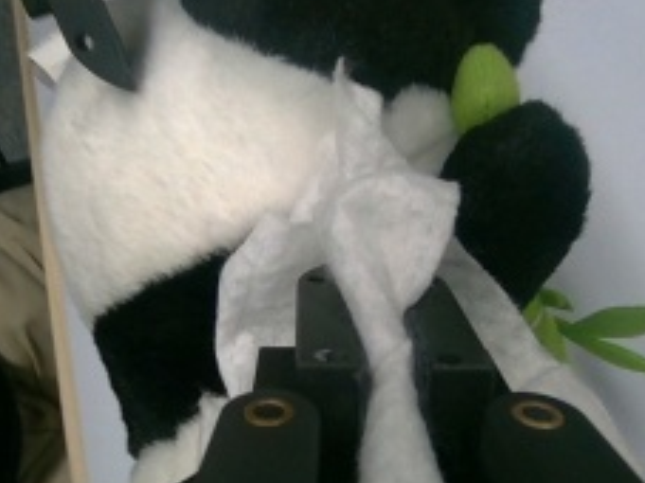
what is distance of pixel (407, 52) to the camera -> Roughly 0.126 metres.
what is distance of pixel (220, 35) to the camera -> Roughly 0.122 metres.
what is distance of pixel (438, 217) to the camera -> Roughly 0.094 metres.
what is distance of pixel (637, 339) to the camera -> Roughly 0.232 metres.
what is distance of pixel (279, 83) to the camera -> Roughly 0.121 metres.
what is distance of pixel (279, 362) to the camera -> Roughly 0.087 metres.
